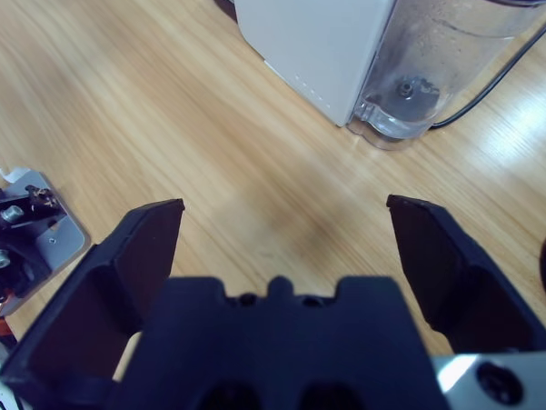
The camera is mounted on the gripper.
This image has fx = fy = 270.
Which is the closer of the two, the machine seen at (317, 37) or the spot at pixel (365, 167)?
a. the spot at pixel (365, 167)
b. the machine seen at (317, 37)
b
